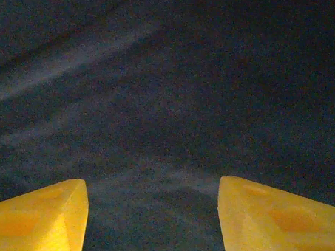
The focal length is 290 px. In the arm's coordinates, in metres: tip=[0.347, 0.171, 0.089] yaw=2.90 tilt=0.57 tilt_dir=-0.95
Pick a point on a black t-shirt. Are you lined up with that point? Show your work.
Black t-shirt: at (146, 53)
Spot straight below the gripper: (209, 136)
Offset right in the image ≈ -0.036 m
Offset up in the image ≈ 0.045 m
Image right, in the arm's axes = (cos(yaw), sin(yaw)) = (cos(2.90), sin(2.90)) = (-0.971, 0.239)
Image up, in the arm's axes = (-sin(yaw), cos(yaw)) = (-0.239, -0.971)
Move = offset right × image right + offset up × image up = -0.036 × (-0.971, 0.239) + 0.045 × (-0.239, -0.971) = (0.024, -0.052) m
Target = tip + move = (0.347, 0.171) + (0.024, -0.052) = (0.371, 0.119) m
Distance to move = √(0.024² + (-0.052)²) = 0.057 m
Lined up (within 0.02 m)? 0.057 ≥ 0.02, so no
